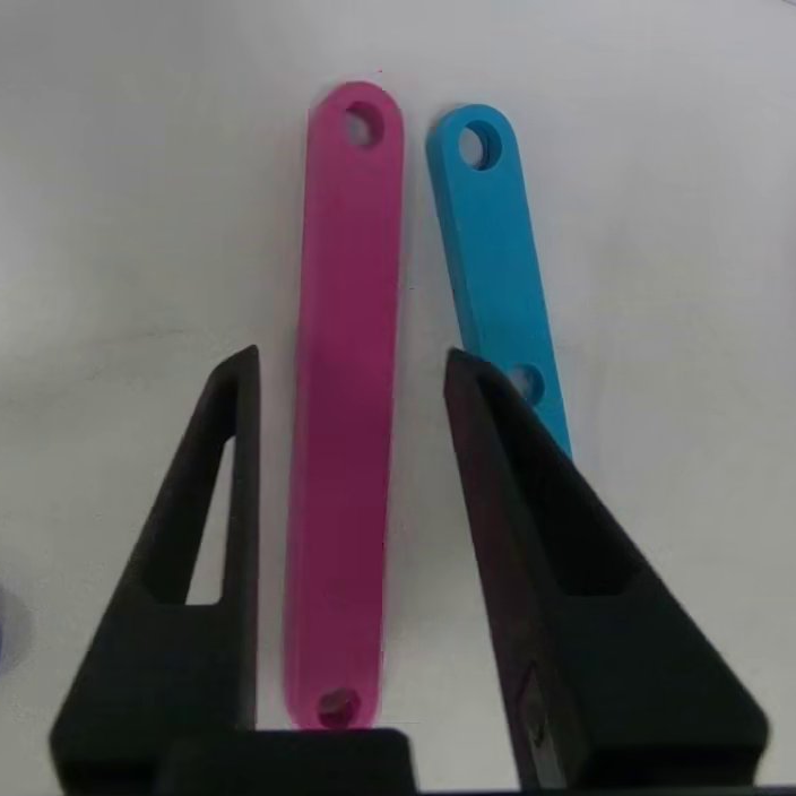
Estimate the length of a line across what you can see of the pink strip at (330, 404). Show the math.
Physical size ~ 1.9 cm
Edges: (296, 403), (391, 408)
Size in the image = sqrt((391 - 296)**2 + (408 - 403)**2) = 95 px
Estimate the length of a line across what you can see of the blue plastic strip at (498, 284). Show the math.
Physical size ~ 1.9 cm
Edges: (452, 292), (540, 277)
Size in the image = sqrt((540 - 452)**2 + (292 - 277)**2) = 89 px
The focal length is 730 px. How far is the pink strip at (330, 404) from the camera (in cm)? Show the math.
Depth = focal length * physical size / size in the image = 730 * 1.9 / 95 = 14.6 cm
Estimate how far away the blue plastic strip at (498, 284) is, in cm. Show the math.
Depth = focal length * physical size / size in the image = 730 * 1.9 / 89 = 15.6 cm
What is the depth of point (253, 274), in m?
0.144
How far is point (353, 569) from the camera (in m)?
0.140
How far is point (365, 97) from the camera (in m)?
0.141
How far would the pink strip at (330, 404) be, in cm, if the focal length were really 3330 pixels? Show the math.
Depth = focal length * physical size / size in the image = 3330 * 1.9 / 95 = 66.6 cm
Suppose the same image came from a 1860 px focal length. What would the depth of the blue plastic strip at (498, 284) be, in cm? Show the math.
Depth = focal length * physical size / size in the image = 1860 * 1.9 / 89 = 39.7 cm
